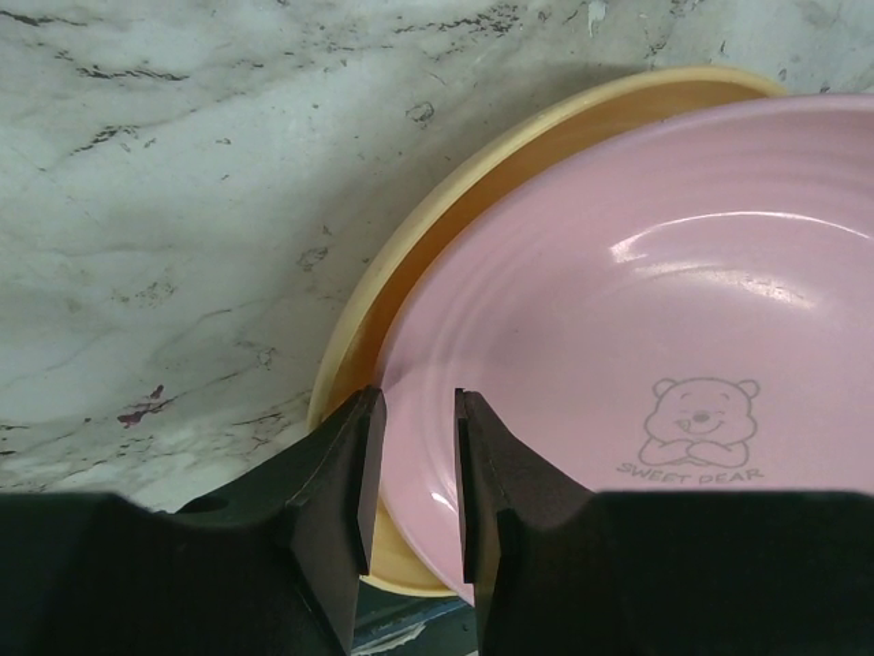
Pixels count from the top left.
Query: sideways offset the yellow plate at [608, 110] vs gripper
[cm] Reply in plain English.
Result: Taken left-right from the claw, the yellow plate is located 4.8 cm to the right.
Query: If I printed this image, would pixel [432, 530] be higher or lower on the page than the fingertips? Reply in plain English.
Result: Pixel [432, 530] is lower in the image.
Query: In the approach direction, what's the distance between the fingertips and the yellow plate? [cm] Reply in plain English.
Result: In the pointing direction, the distance still to close between the jaws and the yellow plate is 4.4 cm.
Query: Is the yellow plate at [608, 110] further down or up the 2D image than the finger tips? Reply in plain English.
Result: The yellow plate at [608, 110] is further up in the 2D image.
